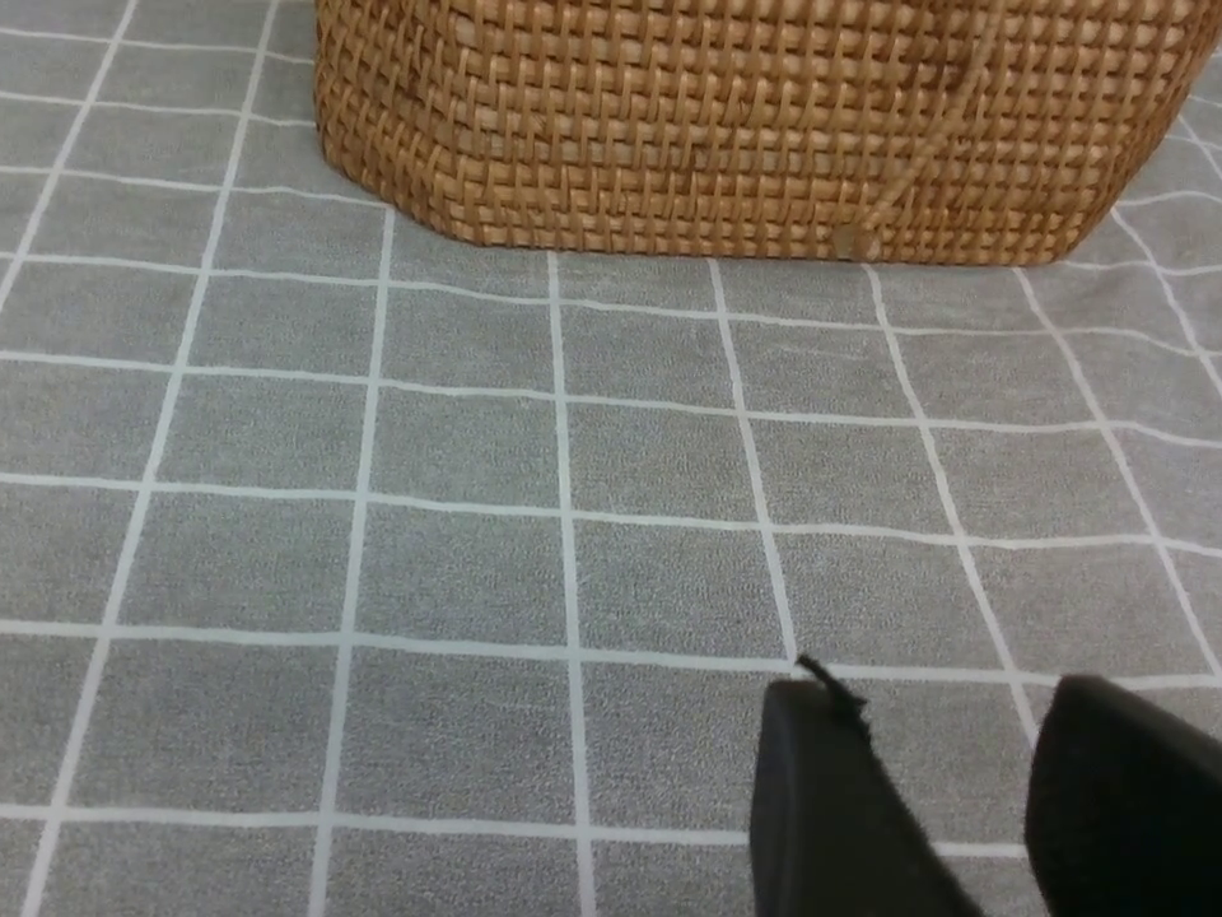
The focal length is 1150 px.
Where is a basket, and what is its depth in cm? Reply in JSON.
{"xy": [756, 126], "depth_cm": 30.3}
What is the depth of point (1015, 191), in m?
0.326
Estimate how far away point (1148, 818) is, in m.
0.094
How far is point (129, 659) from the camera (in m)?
0.222
